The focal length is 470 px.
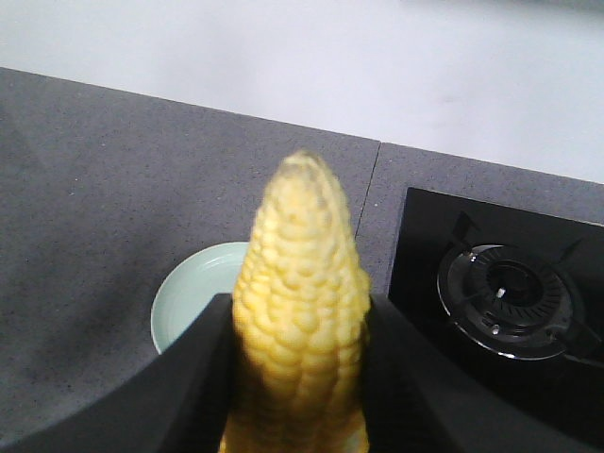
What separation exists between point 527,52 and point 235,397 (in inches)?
27.34

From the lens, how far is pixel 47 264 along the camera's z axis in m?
0.640

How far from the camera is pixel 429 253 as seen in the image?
2.160ft

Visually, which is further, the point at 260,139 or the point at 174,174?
the point at 260,139

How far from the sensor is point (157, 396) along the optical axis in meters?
0.071

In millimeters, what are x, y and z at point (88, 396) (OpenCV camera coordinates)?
(-233, 208, 523)

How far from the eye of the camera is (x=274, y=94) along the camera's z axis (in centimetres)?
82.4

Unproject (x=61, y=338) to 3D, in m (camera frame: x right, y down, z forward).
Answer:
(-0.286, 0.156, 0.570)

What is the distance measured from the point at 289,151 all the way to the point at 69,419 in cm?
73.7

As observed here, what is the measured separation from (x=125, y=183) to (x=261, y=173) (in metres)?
0.217

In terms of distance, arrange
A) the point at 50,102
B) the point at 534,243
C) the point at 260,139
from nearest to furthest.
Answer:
the point at 534,243 → the point at 260,139 → the point at 50,102

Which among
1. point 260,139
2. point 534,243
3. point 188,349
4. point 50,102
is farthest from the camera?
point 50,102

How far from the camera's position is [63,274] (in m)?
0.630

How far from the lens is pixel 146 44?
826mm

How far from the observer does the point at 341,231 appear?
0.099m

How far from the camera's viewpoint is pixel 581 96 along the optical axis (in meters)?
0.679

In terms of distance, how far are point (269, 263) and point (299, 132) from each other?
0.759m

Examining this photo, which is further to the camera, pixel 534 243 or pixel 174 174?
pixel 174 174

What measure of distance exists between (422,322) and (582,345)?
7.40 inches

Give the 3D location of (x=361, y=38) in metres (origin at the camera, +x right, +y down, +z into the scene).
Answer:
(0.095, -0.258, 0.707)

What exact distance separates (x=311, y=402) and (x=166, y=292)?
1.715 ft

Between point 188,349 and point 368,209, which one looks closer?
point 188,349

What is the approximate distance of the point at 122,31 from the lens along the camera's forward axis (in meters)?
0.821
